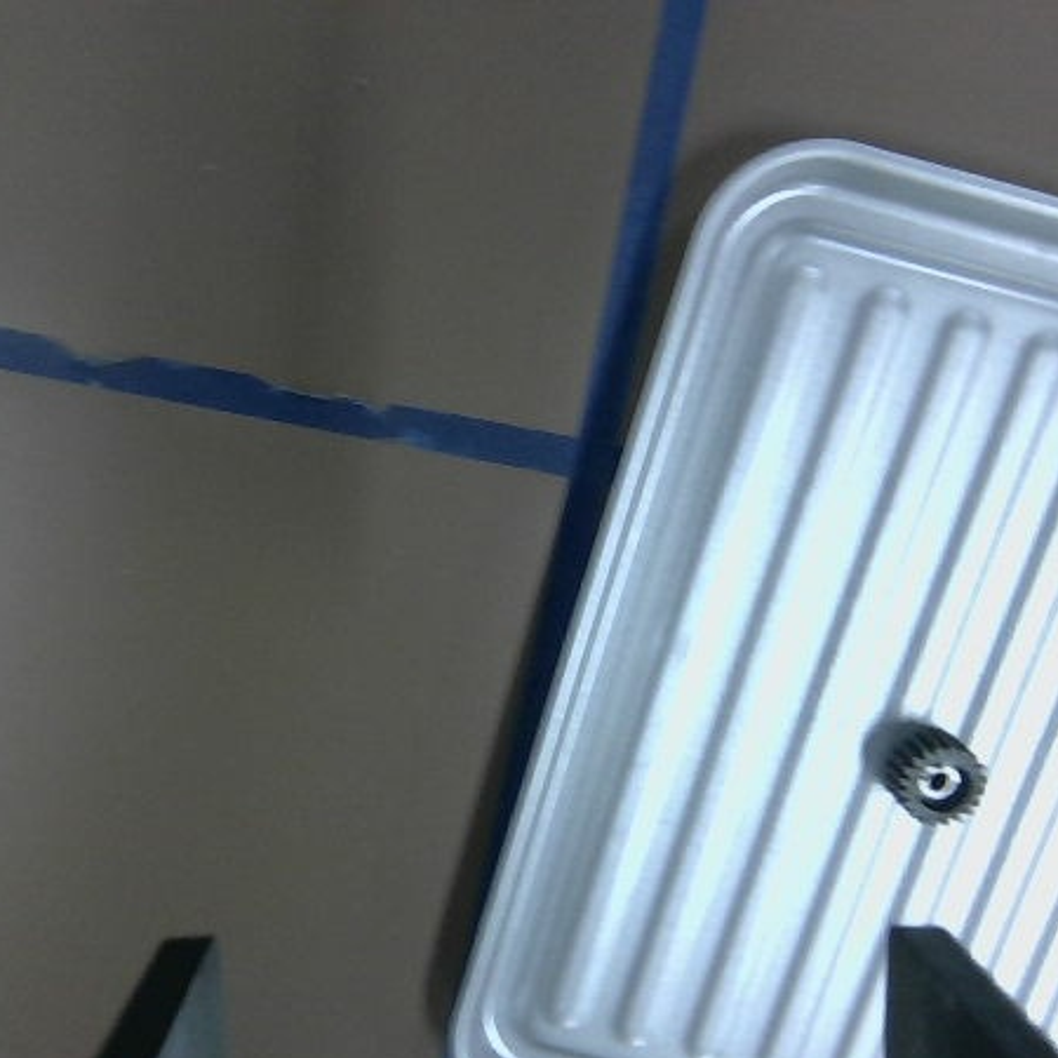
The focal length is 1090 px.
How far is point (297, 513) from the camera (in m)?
0.270
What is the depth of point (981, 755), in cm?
27.5
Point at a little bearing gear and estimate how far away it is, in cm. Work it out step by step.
Pixel: (927, 769)
Endpoints: (899, 803), (961, 741)
Apparent size = √((961 - 899)² + (803 - 741)²) = 88 px
True size ≈ 2.1 cm
Distance from the camera = focal length · true size / apparent size = 1090 · 2.1 / 88 = 26.0 cm
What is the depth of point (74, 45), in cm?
25.0
